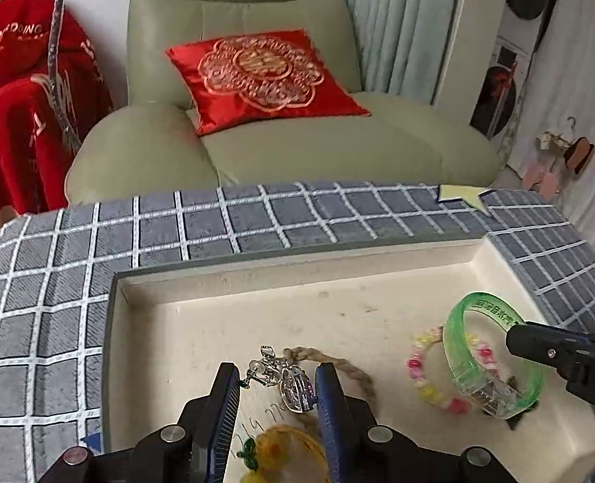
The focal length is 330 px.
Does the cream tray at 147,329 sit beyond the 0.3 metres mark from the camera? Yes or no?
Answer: No
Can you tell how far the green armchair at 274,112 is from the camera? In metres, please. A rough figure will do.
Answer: About 0.68 metres
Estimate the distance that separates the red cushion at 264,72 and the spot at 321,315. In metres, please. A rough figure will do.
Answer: About 0.69 metres
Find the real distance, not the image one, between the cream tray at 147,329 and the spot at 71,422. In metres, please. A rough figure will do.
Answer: About 0.08 metres
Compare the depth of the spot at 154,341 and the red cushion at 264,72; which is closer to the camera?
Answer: The spot at 154,341
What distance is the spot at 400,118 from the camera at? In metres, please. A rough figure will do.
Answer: About 0.79 metres
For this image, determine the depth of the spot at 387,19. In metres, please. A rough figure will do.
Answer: About 0.95 metres
